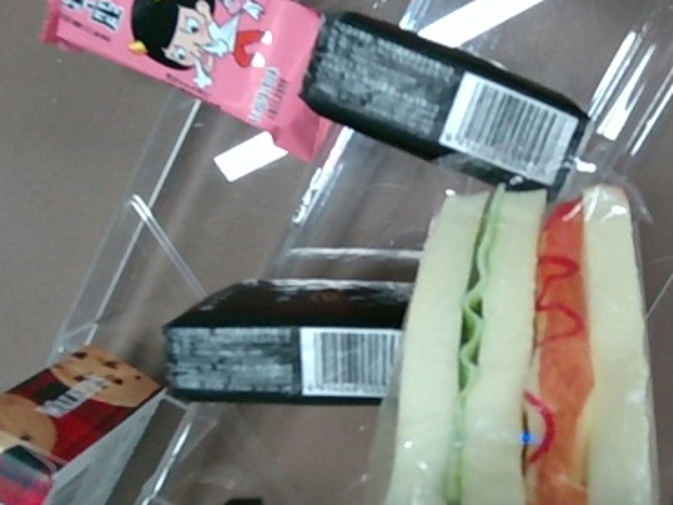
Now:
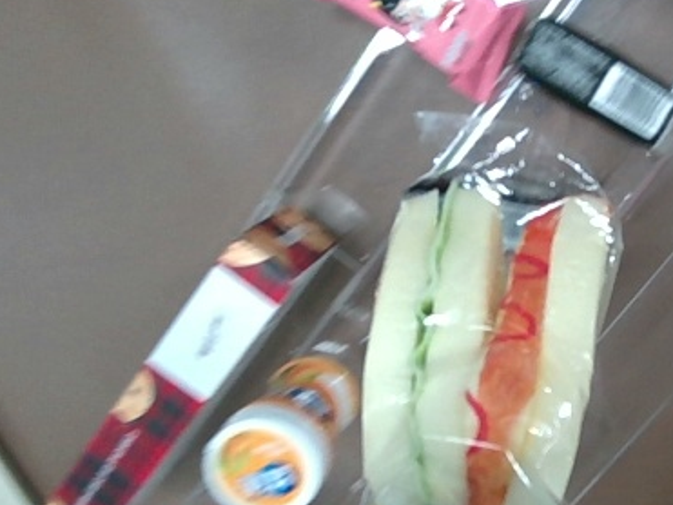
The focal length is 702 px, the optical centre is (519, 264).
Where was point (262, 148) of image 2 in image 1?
[56, 267]
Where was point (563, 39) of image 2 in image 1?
[376, 41]
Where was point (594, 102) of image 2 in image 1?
[446, 138]
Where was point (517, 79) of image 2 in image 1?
hidden
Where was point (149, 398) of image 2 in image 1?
out of view
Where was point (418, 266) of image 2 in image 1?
moved
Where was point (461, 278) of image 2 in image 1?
moved
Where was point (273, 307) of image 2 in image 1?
out of view
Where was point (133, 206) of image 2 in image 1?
out of view
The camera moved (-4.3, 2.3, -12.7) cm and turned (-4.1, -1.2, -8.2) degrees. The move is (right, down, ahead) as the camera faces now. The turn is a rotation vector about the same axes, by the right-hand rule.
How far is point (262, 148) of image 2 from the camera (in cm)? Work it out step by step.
In image 1: (56, 267)
Lens distortion: small
Without the rotation = (56, 267) rotated by (4.1, 1.2, 8.2) degrees = (82, 153)
Disparity in x = 82 - 262 = -180 px
Pixels from centre = 82 - 519 = -437 px
Depth = (focal length * move right - pixels from centre * move ahead) / disparity = (702 * (-4.3) - (-437) * (-12.7)) / (-180) = (-3018.6 - 5549.9) / (-180) = -8568.5 / (-180) = 47.6 cm
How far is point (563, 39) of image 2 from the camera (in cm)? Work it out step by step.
In image 1: (376, 41)
Lens distortion: small
Without the rotation = (376, 41) rotated by (4.1, 1.2, 8.2) degrees = (425, -32)
Disparity in x = 425 - 563 = -138 px
Pixels from centre = 425 - 519 = -94 px
Depth = (focal length * move right - pixels from centre * move ahead) / disparity = (702 * (-4.3) - (-94) * (-12.7)) / (-138) = (-3018.6 - 1193.8) / (-138) = -4212.4 / (-138) = 30.5 cm
